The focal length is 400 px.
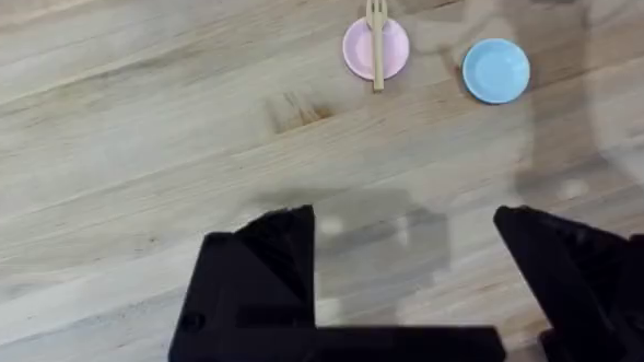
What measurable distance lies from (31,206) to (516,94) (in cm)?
59.2

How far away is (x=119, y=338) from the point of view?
1.495 ft

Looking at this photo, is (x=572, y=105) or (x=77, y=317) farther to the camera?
(x=572, y=105)

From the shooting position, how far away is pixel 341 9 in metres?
0.494

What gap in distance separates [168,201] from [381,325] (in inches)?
11.38

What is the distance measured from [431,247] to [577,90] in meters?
0.263

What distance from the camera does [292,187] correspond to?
47.4 centimetres

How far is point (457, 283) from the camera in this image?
1.538 feet

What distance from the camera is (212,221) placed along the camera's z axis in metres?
0.469

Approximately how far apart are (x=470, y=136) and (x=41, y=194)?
20.42 inches

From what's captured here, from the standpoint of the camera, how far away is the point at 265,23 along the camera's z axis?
0.491m

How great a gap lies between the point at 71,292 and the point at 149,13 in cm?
34.7

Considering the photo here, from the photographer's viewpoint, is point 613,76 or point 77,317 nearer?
point 77,317

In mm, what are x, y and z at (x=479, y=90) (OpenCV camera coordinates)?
(188, -108, 481)

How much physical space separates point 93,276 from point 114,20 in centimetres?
31.1

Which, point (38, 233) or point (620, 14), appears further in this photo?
point (620, 14)

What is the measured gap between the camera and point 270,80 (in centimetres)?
48.5

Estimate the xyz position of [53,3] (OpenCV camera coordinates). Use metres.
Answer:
(-0.332, -0.218, 0.488)

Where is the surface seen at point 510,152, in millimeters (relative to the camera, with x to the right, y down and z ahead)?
(226, -34, 483)

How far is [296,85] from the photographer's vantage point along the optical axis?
48.5cm

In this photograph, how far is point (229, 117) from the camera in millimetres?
480
